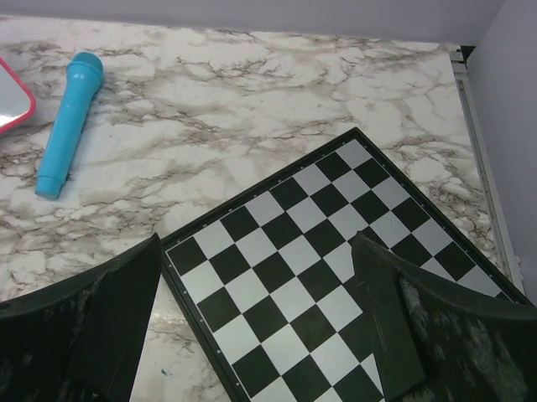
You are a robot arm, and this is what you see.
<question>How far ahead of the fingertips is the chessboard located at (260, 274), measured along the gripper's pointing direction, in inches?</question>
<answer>3.7</answer>
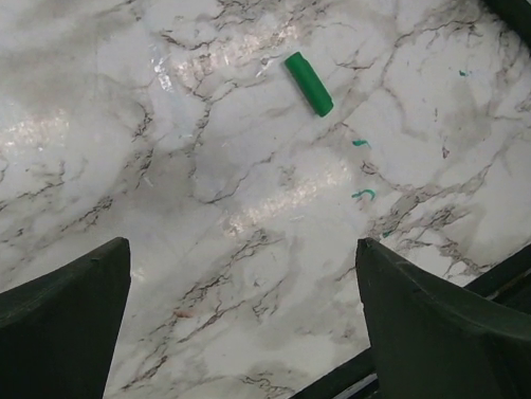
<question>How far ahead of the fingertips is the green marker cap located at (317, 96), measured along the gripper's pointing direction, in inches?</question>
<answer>5.2</answer>
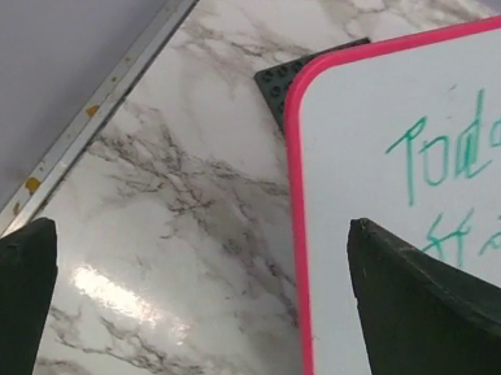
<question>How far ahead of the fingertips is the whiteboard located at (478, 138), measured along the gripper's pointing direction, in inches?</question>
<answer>4.5</answer>
